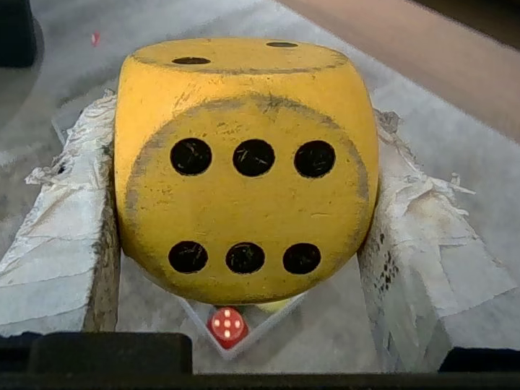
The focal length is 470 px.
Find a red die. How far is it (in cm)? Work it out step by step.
Location: (226, 322)
Endpoints: (216, 312), (240, 341)
Apparent size = sqrt((240 - 216)^2 + (341 - 312)^2) = 38 px
True size ≈ 5.4 cm
Depth = focal length * true size / apparent size = 470 * 5.4 / 38 = 66.8 cm
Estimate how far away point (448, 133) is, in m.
0.998
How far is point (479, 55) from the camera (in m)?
1.188
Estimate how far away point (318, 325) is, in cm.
72.8
